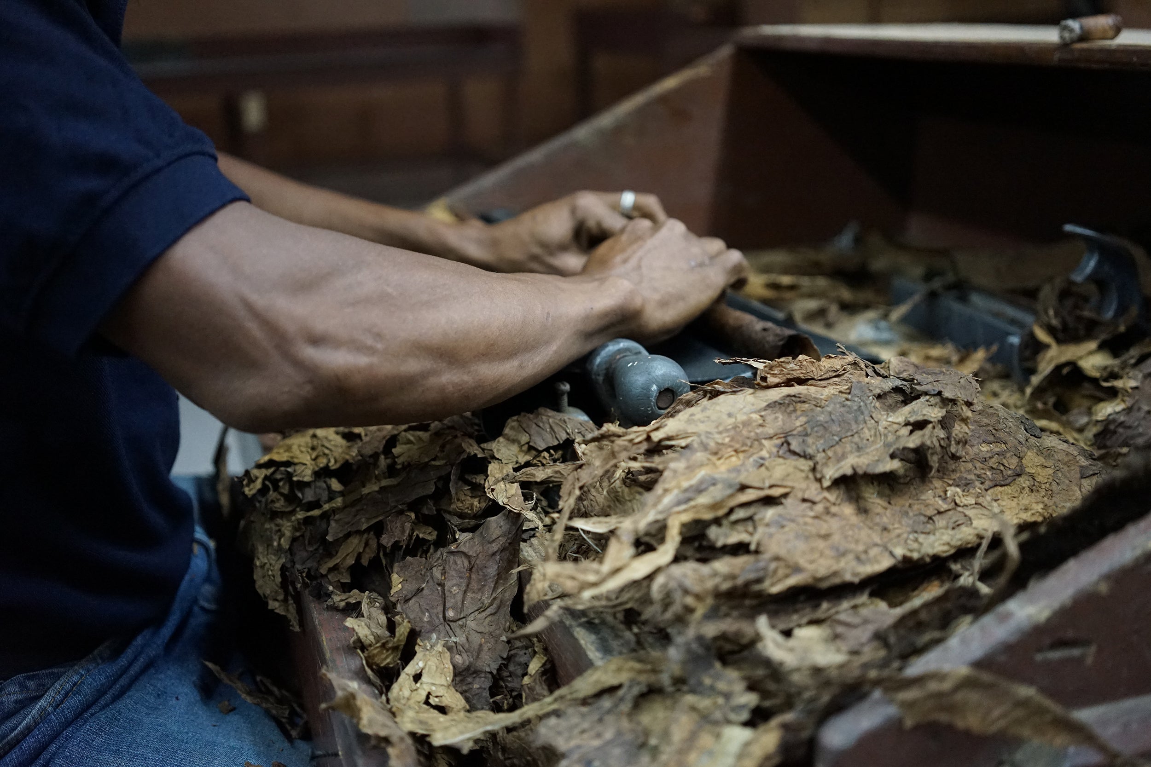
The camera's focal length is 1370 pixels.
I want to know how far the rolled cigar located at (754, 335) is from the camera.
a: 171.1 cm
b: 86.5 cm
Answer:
b
